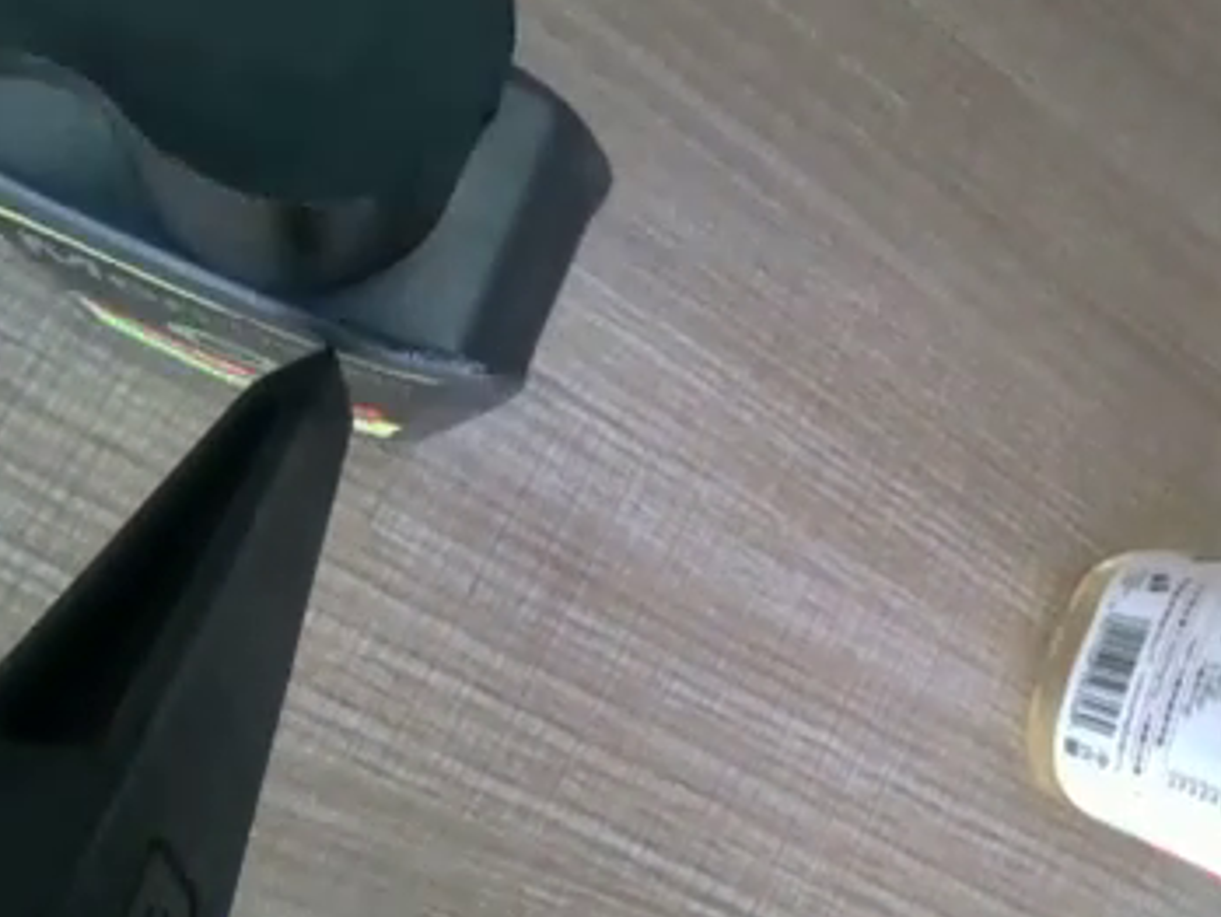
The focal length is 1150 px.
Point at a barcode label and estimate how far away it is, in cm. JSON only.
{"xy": [1103, 687], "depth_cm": 23.9}
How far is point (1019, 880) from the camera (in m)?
0.26
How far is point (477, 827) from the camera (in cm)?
21.5
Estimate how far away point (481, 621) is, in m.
0.22
